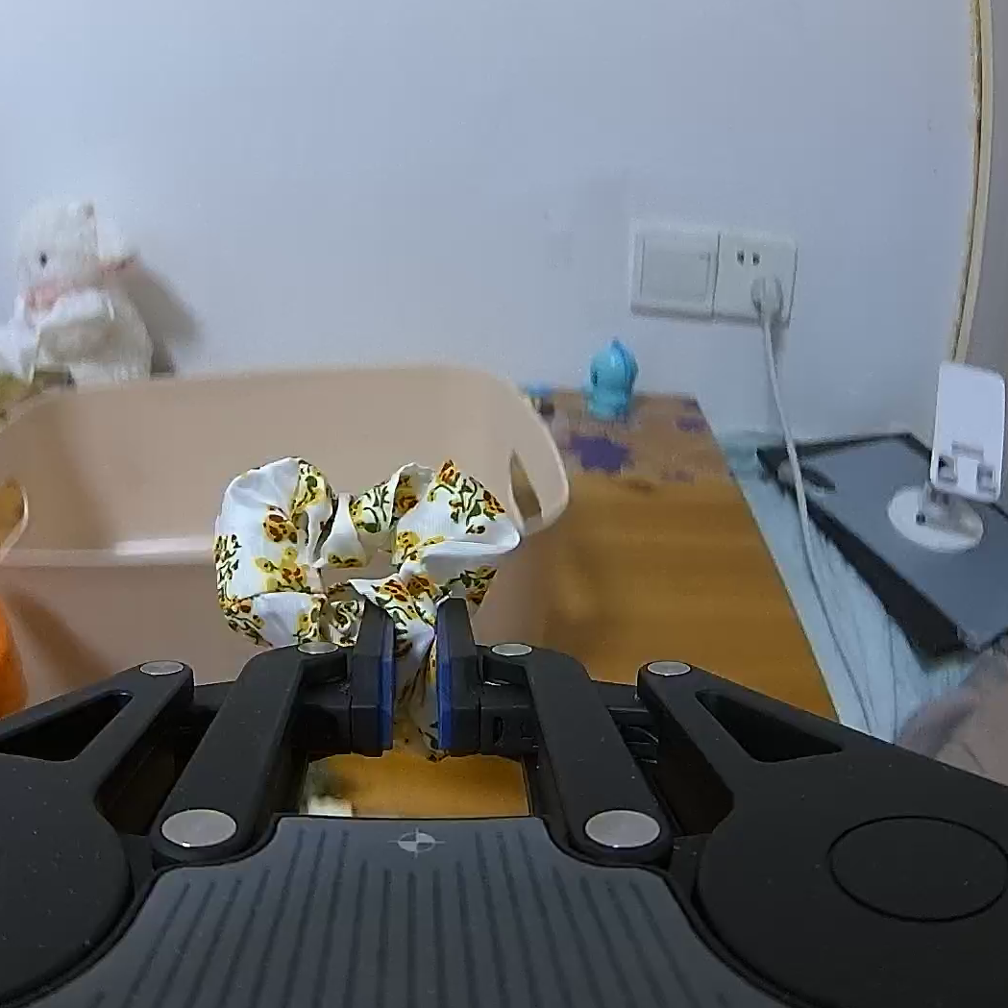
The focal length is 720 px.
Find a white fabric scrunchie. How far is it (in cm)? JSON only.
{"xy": [288, 544], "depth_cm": 14.8}
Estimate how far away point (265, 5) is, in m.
0.606
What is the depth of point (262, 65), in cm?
63.5
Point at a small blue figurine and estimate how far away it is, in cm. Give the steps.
Pixel: (609, 392)
Opposite edges: (602, 419), (620, 340)
Span in the image = sqrt((620 - 602)^2 + (419 - 340)^2) = 81 px
True span ≈ 7.6 cm
Depth = focal length * true span / span in the image = 720 * 7.6 / 81 = 67.6 cm
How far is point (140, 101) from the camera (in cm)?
66.3
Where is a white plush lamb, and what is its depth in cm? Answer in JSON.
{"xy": [91, 331], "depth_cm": 65.9}
